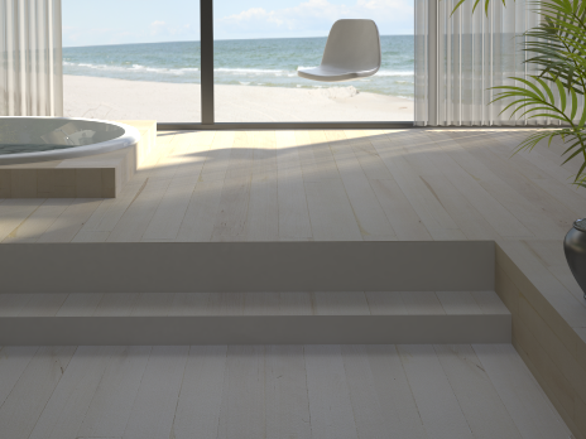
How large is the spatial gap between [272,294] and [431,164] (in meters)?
1.83

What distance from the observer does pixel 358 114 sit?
16990mm

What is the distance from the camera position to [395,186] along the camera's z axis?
4845 mm

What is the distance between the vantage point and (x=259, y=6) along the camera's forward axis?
16.7 meters

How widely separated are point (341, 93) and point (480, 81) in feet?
34.2

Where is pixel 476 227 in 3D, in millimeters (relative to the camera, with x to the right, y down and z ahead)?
(650, 25, 4026)

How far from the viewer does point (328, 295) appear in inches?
150

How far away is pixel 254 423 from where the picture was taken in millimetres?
2979

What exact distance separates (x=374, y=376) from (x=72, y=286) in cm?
112

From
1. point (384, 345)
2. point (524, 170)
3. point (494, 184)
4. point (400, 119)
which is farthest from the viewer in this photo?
point (400, 119)

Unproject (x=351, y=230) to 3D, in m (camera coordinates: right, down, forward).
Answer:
(0.21, 0.03, 3.99)

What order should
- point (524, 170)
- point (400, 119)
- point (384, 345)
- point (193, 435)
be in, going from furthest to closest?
point (400, 119), point (524, 170), point (384, 345), point (193, 435)

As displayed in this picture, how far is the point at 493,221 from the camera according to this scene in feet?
13.5

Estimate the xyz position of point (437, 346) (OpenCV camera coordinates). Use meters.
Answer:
(0.45, 0.39, 3.59)

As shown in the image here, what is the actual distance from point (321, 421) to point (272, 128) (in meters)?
3.89

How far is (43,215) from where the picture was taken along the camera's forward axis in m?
4.26

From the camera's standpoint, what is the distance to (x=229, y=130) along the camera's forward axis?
22.0 feet

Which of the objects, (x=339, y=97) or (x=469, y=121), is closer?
(x=469, y=121)

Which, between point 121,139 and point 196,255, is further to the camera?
point 121,139

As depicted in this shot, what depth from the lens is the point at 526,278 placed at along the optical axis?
133 inches

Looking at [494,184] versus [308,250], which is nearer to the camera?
[308,250]

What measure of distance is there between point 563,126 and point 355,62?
4.53 feet

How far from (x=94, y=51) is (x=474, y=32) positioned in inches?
423
